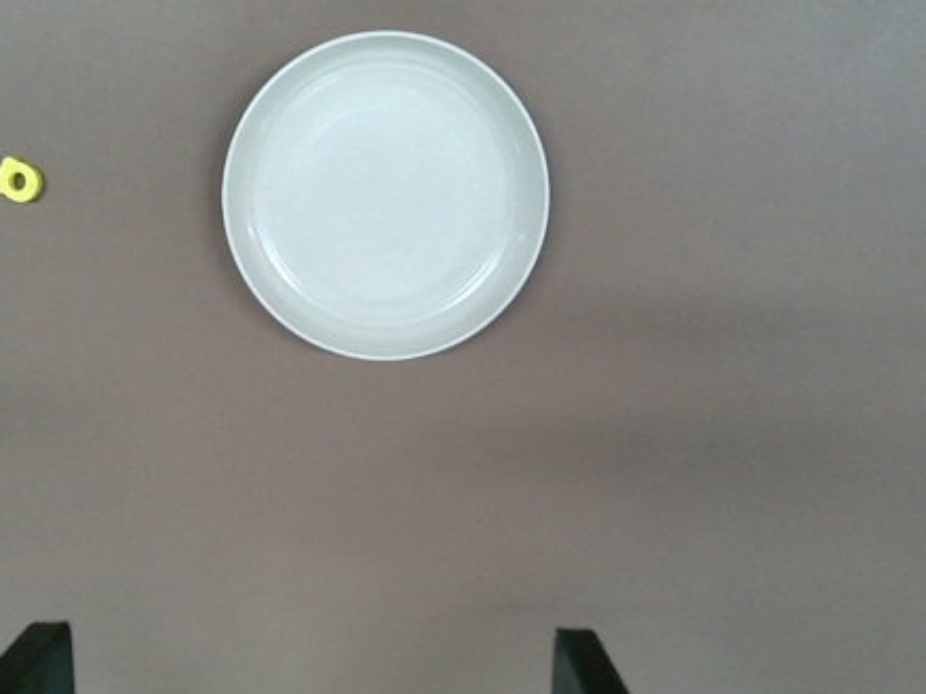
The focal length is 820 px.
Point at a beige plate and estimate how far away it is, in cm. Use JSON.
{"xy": [384, 195], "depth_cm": 51.4}
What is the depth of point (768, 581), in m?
0.605
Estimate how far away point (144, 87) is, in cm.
49.7
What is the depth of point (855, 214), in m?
0.525
